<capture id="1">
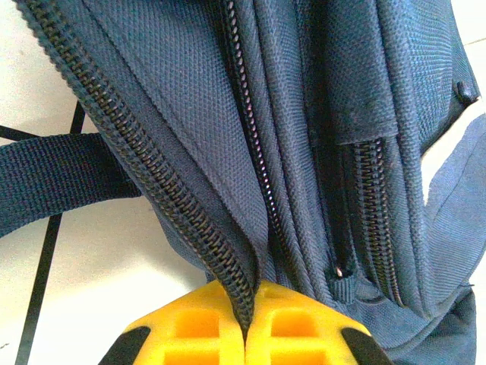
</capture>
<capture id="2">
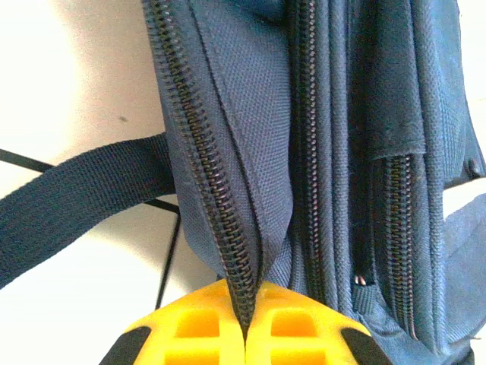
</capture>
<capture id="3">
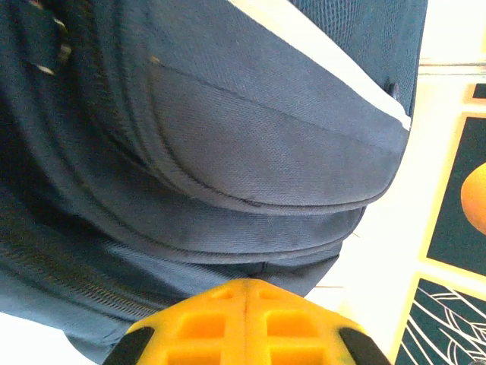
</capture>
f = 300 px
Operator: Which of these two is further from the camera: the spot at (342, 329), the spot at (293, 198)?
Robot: spot at (293, 198)
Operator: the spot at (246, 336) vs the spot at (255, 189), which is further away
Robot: spot at (255, 189)
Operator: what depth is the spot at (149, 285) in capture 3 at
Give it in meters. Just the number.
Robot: 0.111
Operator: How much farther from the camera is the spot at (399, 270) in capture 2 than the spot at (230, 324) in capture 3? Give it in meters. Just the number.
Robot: 0.030
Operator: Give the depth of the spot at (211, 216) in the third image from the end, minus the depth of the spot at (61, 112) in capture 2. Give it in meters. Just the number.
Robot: -0.051
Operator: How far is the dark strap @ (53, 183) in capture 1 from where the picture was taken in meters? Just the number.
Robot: 0.100
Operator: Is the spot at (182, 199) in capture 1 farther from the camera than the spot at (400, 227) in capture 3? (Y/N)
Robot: N.
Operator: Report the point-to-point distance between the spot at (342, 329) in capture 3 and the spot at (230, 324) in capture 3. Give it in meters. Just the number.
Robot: 0.024
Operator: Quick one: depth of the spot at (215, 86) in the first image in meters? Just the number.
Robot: 0.066
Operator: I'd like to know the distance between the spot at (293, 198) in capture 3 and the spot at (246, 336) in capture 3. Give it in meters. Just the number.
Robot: 0.067
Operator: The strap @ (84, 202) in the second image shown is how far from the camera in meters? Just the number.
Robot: 0.110
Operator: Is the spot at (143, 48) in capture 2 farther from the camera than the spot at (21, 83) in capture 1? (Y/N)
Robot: Y.
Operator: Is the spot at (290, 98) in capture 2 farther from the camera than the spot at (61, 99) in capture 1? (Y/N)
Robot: N.
